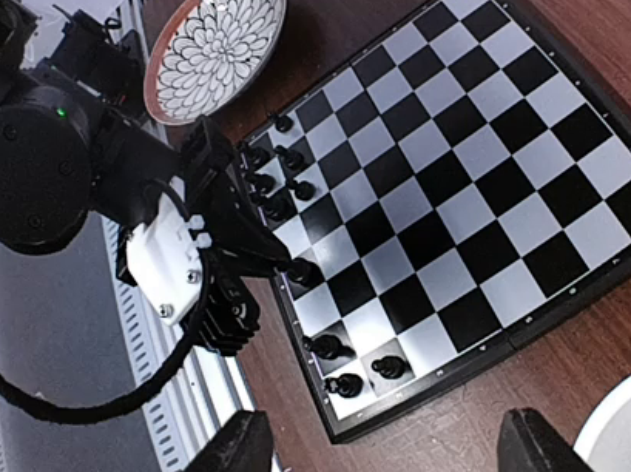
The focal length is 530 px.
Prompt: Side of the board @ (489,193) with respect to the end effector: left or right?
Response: Right

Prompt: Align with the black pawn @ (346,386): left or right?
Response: Left

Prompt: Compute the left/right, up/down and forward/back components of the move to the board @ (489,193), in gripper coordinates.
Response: 72 mm to the right, then 70 mm down, then 240 mm forward

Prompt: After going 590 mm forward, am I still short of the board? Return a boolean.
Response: False

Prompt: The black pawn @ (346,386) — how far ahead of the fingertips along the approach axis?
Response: 177 mm

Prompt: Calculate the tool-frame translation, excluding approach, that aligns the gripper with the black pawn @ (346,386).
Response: 23 mm to the left, then 183 mm down

